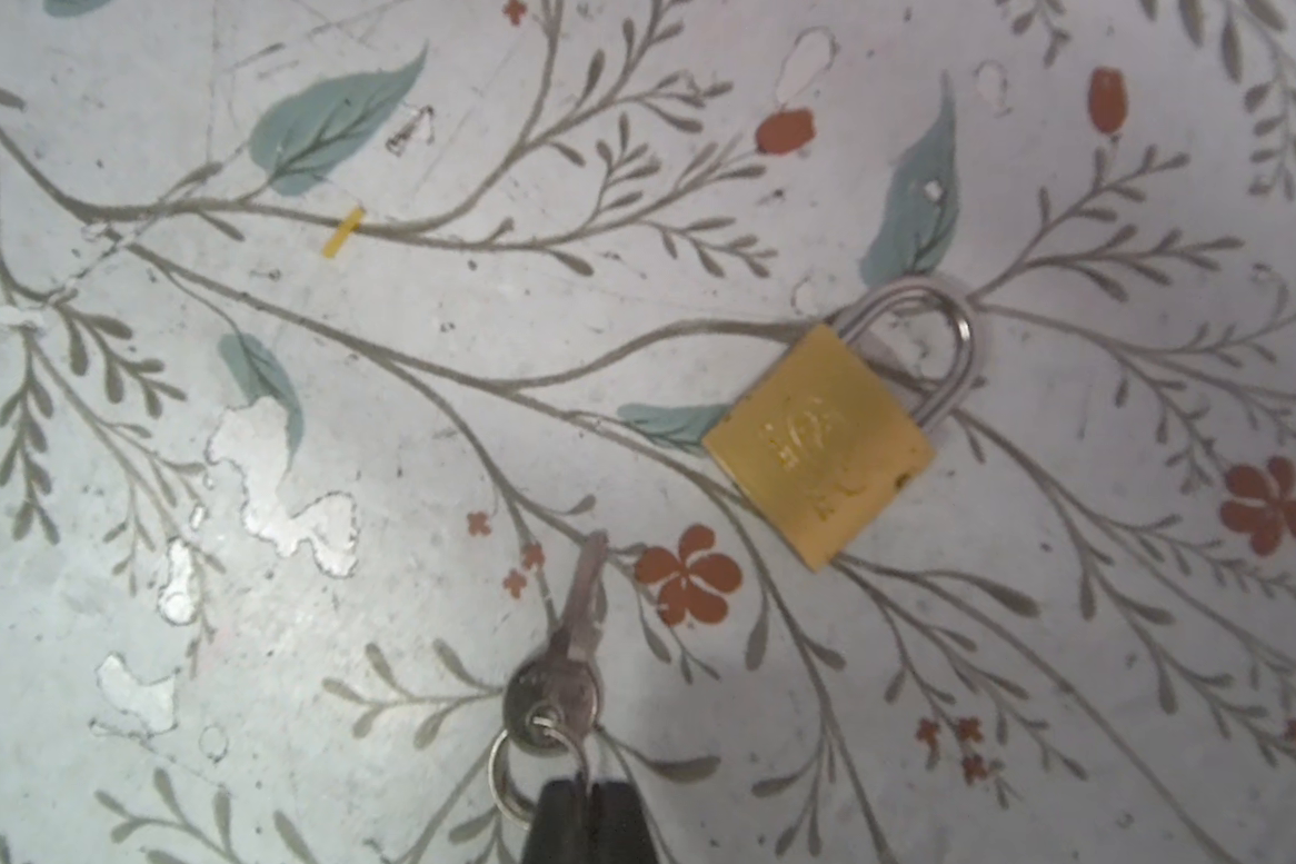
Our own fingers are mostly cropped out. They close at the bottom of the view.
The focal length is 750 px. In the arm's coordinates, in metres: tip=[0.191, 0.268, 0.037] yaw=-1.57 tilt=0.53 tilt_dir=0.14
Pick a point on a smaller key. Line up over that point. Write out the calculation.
Smaller key: pixel (550, 688)
Spot straight below the gripper: (596, 754)
Error right in the image ~ -0.007 m
Error up in the image ~ 0.010 m
Image right, in the arm's axes = (cos(yaw), sin(yaw)) = (cos(-1.57), sin(-1.57)) = (0.001, -1.000)
Image up, in the arm's axes = (-sin(yaw), cos(yaw)) = (1.000, 0.001)
Move = error right * image right + error up * image up = -0.007 * (0.001, -1.000) + 0.010 * (1.000, 0.001) = (0.010, 0.007) m
New position = tip + move = (0.191, 0.268) + (0.010, 0.007) = (0.201, 0.275) m
Distance to move = sqrt(0.010**2 + 0.007**2) = 0.012 m
Already lined up (within 0.02 m)? 0.012 < 0.02, so yes
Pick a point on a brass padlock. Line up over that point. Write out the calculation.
Brass padlock: pixel (817, 443)
Spot straight below the gripper: (596, 754)
Error right in the image ~ 0.033 m
Error up in the image ~ 0.046 m
Image right, in the arm's axes = (cos(yaw), sin(yaw)) = (cos(-1.57), sin(-1.57)) = (0.001, -1.000)
Image up, in the arm's axes = (-sin(yaw), cos(yaw)) = (1.000, 0.001)
Move = error right * image right + error up * image up = 0.033 * (0.001, -1.000) + 0.046 * (1.000, 0.001) = (0.046, -0.033) m
New position = tip + move = (0.191, 0.268) + (0.046, -0.033) = (0.237, 0.235) m
Distance to move = sqrt(0.046**2 + (-0.033)**2) = 0.057 m
Already lined up (within 0.02 m)? 0.057 >= 0.02, so no
